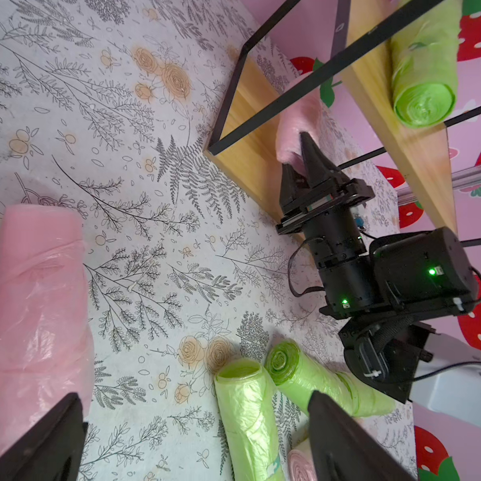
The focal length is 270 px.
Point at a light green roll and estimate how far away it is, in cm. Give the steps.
Location: (243, 383)
Opposite edges: (223, 425), (274, 418)
Size in the image = √((274 − 223)² + (425 − 418)²) = 51 px
True size ≈ 5.1 cm
Depth = focal length × true size / size in the image = 270 × 5.1 / 51 = 27.0 cm
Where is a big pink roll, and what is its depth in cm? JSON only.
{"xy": [40, 336], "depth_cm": 16.4}
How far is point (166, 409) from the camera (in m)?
0.25
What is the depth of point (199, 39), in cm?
36.4
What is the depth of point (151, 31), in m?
0.32
